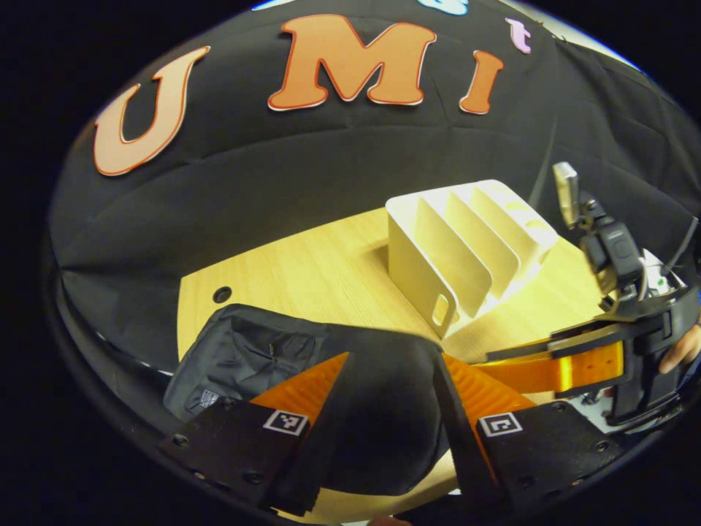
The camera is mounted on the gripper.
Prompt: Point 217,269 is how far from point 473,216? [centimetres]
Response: around 64.9 cm

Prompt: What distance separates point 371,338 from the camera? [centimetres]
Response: around 37.9 cm

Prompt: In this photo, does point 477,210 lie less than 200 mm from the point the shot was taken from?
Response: nope

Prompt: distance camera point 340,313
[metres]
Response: around 0.447 m

